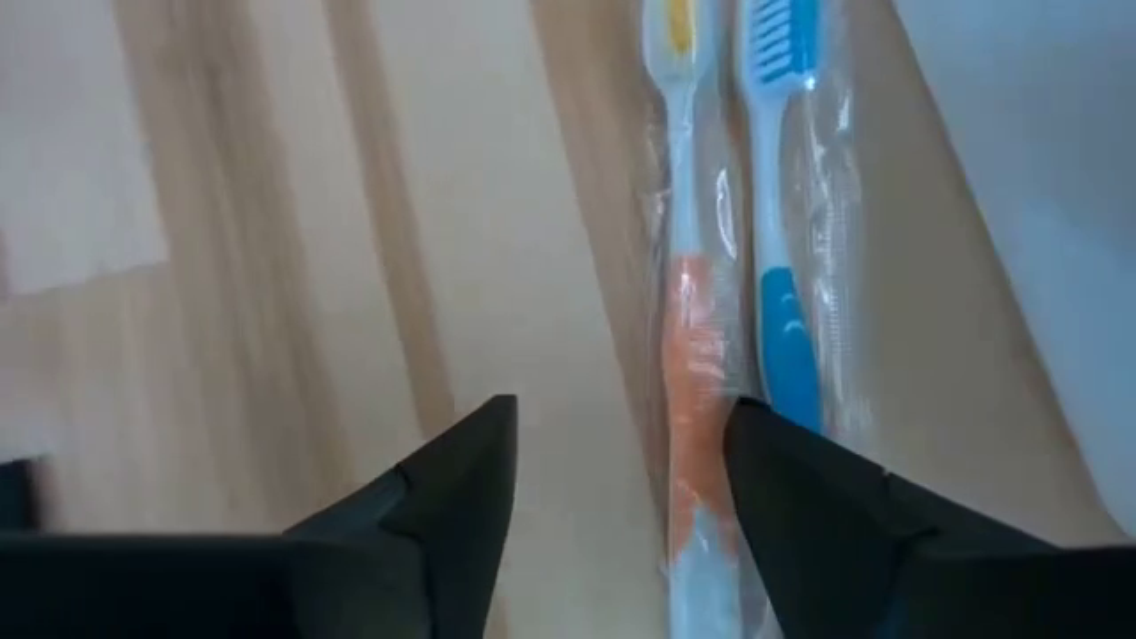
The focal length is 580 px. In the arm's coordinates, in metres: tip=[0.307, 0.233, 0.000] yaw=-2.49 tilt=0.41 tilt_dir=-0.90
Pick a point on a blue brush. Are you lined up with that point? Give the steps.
Blue brush: pixel (785, 338)
Going straight down, the gripper lands at: (619, 413)
Gap right in the picture ~ 0.034 m
Gap up in the picture ~ 0.016 m
Picture right, in the arm's axes = (cos(yaw), sin(yaw)) = (cos(-2.49), sin(-2.49)) = (-0.795, -0.606)
Picture up, in the arm's axes = (-sin(yaw), cos(yaw)) = (0.606, -0.795)
Move = gap right * picture right + gap up * picture up = 0.034 * (-0.795, -0.606) + 0.016 * (0.606, -0.795) = (-0.017, -0.033) m
New position = tip + move = (0.307, 0.233) + (-0.017, -0.033) = (0.290, 0.200) m
Length of the move = sqrt((-0.017)**2 + (-0.033)**2) = 0.037 m
Lined up (within 0.02 m)? 0.037 >= 0.02, so no
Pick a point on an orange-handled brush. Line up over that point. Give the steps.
Orange-handled brush: pixel (684, 336)
Going straight down, the gripper lands at: (619, 413)
Gap right in the picture ~ 0.014 m
Gap up in the picture ~ 0.017 m
Picture right, in the arm's axes = (cos(yaw), sin(yaw)) = (cos(-2.49), sin(-2.49)) = (-0.795, -0.606)
Picture up, in the arm's axes = (-sin(yaw), cos(yaw)) = (0.606, -0.795)
Move = gap right * picture right + gap up * picture up = 0.014 * (-0.795, -0.606) + 0.017 * (0.606, -0.795) = (-0.001, -0.022) m
New position = tip + move = (0.307, 0.233) + (-0.001, -0.022) = (0.306, 0.211) m
Length of the move = sqrt((-0.001)**2 + (-0.022)**2) = 0.022 m
Lined up to begin with (within 0.02 m)? 0.022 >= 0.02, so no
